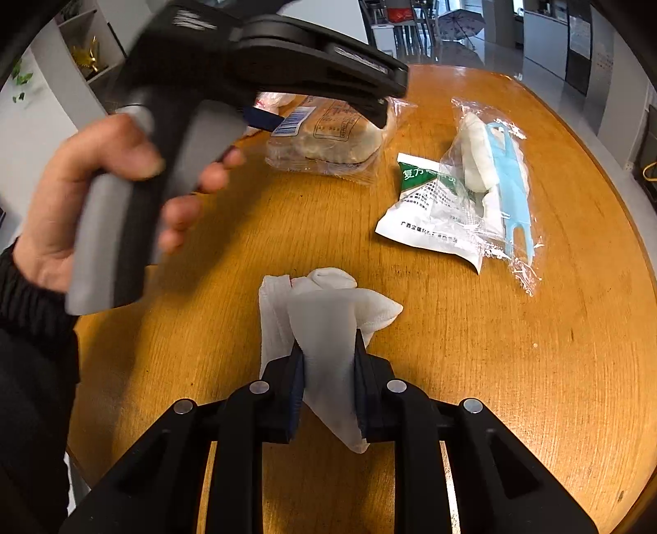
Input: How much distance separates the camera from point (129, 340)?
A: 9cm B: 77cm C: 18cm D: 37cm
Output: C
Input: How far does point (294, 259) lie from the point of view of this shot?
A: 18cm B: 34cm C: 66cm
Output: A
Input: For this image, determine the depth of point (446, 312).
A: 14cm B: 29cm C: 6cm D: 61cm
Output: A
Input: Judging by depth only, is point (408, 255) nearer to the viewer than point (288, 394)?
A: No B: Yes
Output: A
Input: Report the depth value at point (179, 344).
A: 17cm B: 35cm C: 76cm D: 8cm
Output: A
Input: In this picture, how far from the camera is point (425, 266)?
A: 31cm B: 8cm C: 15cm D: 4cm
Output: C
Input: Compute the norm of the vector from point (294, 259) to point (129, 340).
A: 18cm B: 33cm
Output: A
